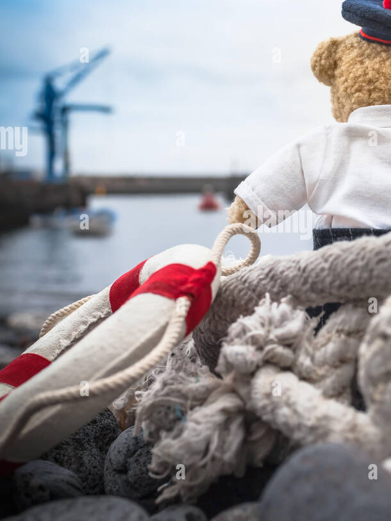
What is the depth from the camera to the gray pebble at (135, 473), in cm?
44.2
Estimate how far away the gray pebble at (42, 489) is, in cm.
38.5
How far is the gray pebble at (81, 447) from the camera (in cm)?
47.1
